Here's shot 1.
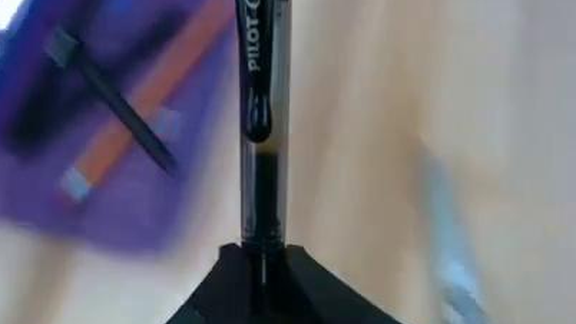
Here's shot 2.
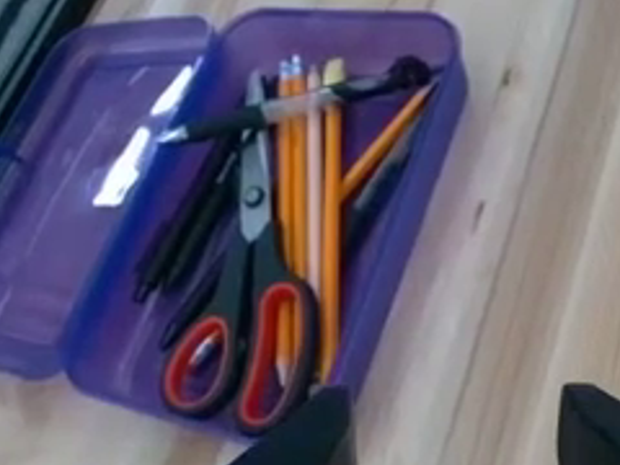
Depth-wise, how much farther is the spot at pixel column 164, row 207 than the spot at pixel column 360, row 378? approximately 8 centimetres
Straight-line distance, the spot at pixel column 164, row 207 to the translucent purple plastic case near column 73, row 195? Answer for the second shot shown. approximately 8 centimetres
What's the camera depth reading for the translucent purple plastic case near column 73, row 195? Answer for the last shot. approximately 49 centimetres
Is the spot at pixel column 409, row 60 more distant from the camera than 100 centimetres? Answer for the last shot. no
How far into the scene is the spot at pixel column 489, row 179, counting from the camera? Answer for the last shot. approximately 38 centimetres
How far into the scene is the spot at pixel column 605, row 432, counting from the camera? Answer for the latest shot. approximately 9 centimetres
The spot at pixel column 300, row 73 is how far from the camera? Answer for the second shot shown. approximately 44 centimetres
